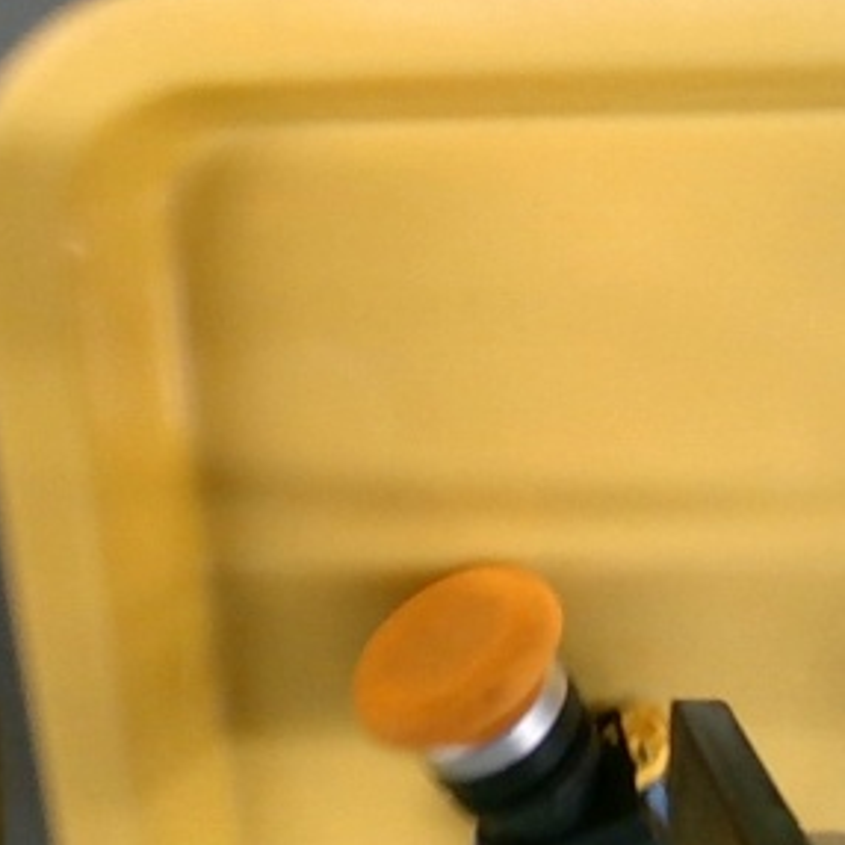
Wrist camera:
Judging by the image, how wide do you think the orange-capped button at column 453, row 666 is?
A. 4.0 cm
B. 2.5 cm
A

